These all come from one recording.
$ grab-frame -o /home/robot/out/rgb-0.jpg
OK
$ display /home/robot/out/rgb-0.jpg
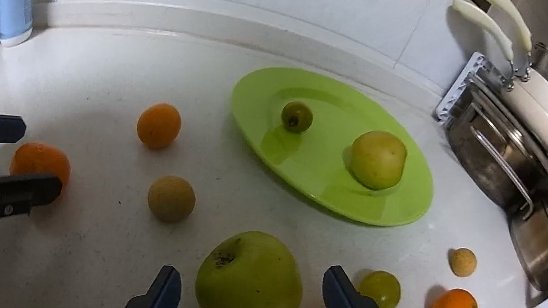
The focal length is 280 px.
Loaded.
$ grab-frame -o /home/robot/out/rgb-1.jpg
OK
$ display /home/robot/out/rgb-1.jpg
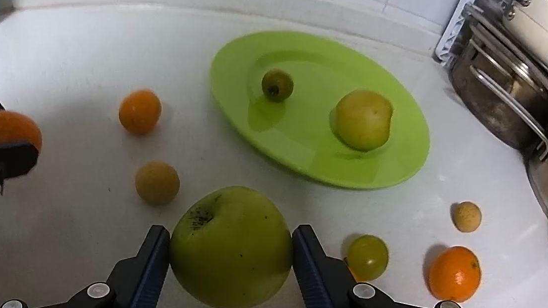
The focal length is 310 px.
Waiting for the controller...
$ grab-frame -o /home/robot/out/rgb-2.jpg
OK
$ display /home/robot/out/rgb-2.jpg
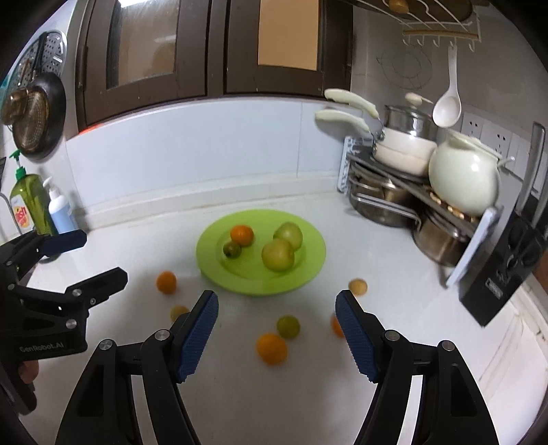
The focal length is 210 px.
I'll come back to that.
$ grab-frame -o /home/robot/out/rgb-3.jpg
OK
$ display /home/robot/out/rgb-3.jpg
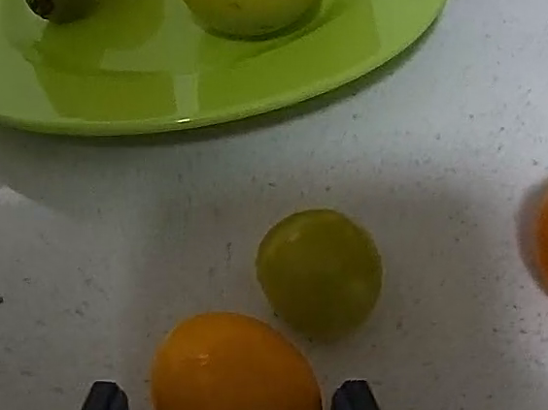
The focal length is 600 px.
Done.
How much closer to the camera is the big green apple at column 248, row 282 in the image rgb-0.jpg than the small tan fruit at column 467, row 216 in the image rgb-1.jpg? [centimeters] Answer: 9.1 centimeters
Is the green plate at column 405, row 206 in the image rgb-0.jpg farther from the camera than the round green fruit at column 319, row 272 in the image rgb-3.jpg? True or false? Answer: true
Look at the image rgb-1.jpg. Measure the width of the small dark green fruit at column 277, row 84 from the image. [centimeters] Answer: 2.8 centimeters
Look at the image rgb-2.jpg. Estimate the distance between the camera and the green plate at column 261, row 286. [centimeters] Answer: 29.3 centimeters
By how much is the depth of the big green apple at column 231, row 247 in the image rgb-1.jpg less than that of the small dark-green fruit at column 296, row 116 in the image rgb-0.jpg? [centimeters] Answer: 13.1 centimeters
